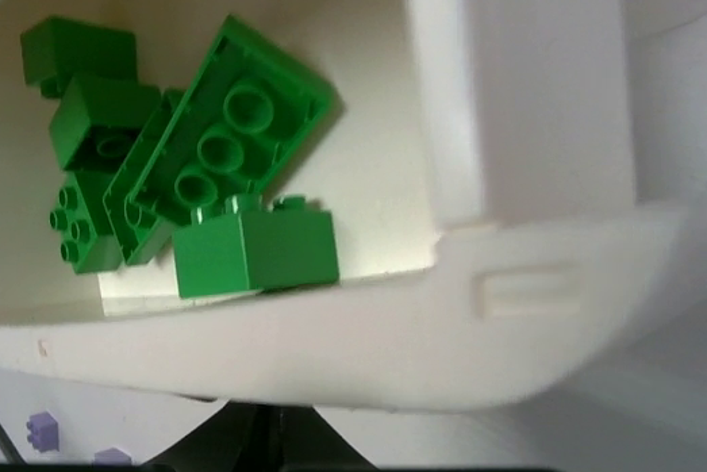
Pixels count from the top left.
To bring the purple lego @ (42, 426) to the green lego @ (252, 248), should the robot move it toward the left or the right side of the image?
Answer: right
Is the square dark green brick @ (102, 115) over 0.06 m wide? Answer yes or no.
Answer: no
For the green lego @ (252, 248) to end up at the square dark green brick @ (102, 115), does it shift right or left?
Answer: left
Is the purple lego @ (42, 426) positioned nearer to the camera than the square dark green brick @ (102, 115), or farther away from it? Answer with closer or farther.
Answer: farther
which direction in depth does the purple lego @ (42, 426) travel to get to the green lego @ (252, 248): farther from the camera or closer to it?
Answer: closer
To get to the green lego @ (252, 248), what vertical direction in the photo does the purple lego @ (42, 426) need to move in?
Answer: up
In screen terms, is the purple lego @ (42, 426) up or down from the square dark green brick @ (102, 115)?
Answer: down
